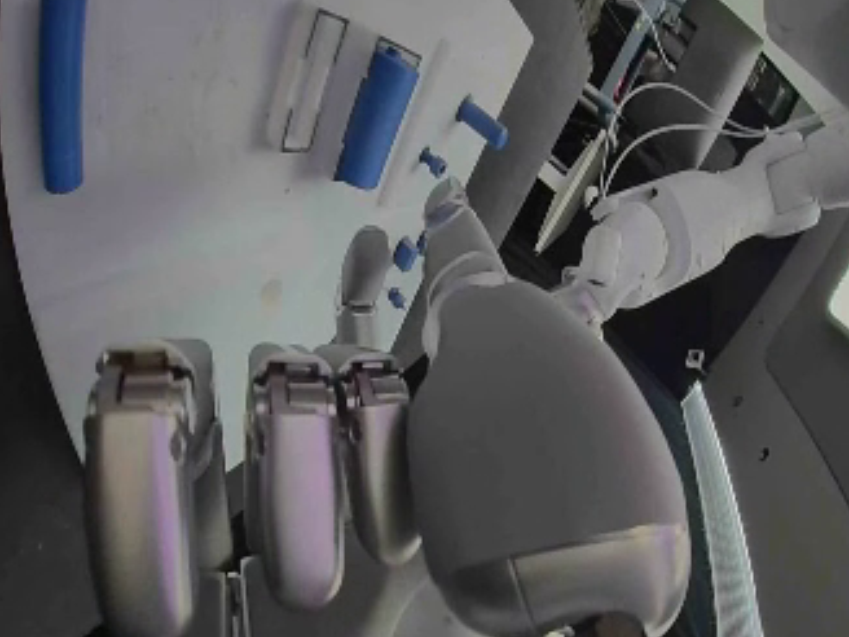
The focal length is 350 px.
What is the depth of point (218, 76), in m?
0.113
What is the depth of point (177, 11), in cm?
8.6
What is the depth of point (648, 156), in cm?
188.9
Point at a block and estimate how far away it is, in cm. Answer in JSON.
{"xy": [379, 117], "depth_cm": 16.4}
